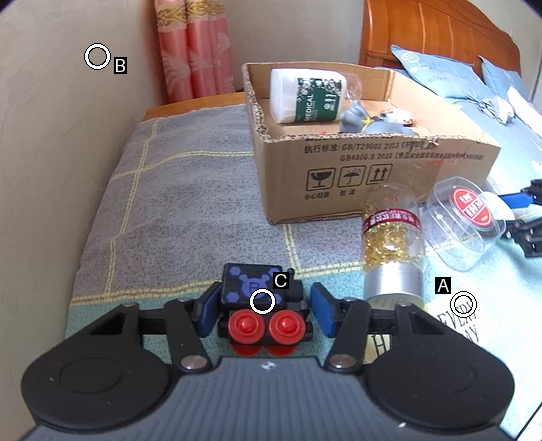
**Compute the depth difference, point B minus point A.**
Roughly 0.077 m.

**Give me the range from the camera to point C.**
0.126 m.

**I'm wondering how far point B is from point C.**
About 0.366 m apart.

